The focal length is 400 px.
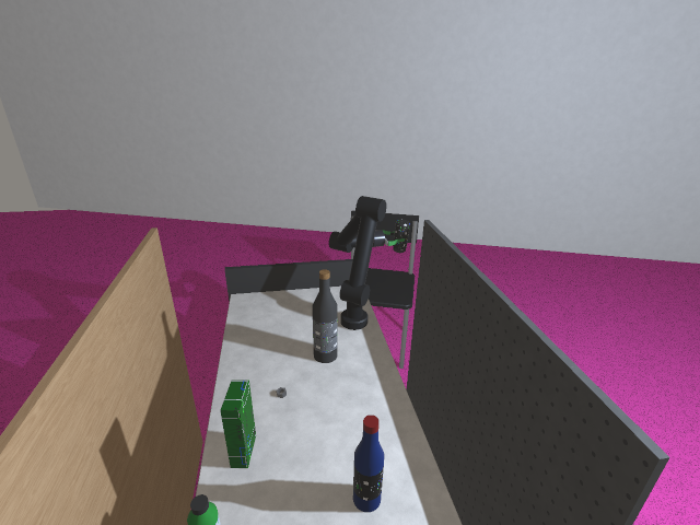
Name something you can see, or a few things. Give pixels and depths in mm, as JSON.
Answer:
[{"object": "box", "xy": [238, 423], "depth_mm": 844}, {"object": "jar", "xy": [401, 234], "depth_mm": 1661}, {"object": "bottle", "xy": [325, 322], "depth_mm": 1163}]

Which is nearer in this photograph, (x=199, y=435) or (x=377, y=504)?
(x=377, y=504)

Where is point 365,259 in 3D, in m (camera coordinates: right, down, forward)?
(0.053, -0.009, 1.335)

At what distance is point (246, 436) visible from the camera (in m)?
0.889

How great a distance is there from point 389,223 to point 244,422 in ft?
5.766

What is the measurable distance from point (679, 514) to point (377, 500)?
1.668m

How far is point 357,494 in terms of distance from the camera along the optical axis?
0.813 metres

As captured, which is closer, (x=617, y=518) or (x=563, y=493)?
(x=617, y=518)

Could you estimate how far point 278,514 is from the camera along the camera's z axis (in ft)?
2.677

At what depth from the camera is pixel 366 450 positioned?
758mm

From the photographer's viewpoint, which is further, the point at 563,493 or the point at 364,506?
the point at 563,493

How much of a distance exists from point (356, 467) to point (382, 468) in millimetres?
52

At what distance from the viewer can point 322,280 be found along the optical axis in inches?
44.47

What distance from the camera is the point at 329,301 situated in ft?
3.780

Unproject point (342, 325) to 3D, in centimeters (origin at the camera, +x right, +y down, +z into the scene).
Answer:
(-2.5, 22.2, 140.1)

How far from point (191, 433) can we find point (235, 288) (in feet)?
2.330

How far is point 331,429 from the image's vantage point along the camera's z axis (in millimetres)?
1009

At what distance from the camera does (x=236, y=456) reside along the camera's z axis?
89.0 centimetres
